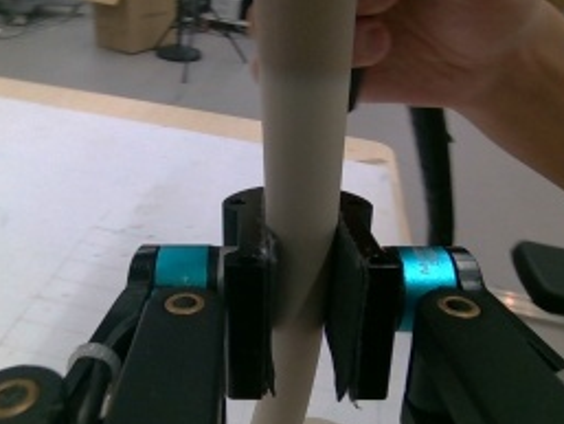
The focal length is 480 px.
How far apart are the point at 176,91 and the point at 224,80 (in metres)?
0.33

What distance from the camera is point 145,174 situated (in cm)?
43.0

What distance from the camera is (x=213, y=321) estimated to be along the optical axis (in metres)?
0.07

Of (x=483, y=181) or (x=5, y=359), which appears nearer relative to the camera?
(x=5, y=359)

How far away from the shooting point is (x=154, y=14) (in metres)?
2.75

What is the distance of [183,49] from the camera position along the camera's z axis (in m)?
2.80

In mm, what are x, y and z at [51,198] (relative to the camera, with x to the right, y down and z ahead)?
(-188, -11, 375)

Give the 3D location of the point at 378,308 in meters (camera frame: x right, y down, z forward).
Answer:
(0.016, 0.016, 0.080)

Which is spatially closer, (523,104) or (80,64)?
(523,104)

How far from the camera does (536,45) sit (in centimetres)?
20.9

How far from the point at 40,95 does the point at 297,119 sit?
59.1 cm

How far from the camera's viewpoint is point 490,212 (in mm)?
1752

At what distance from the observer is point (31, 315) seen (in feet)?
0.91

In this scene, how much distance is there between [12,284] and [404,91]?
261mm

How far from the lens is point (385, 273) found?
0.08 m

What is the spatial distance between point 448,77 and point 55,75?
2.49 m

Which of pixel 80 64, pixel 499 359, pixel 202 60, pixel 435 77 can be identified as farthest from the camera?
pixel 202 60

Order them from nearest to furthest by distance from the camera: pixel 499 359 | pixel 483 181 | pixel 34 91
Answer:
pixel 499 359 → pixel 34 91 → pixel 483 181

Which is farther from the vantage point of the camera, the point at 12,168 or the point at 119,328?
the point at 12,168

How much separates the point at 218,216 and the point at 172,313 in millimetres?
327

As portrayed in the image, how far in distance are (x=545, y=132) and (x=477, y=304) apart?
19.4 cm

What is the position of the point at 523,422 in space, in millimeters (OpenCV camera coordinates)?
(26, 23, 54)

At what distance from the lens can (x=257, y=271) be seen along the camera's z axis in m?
0.08
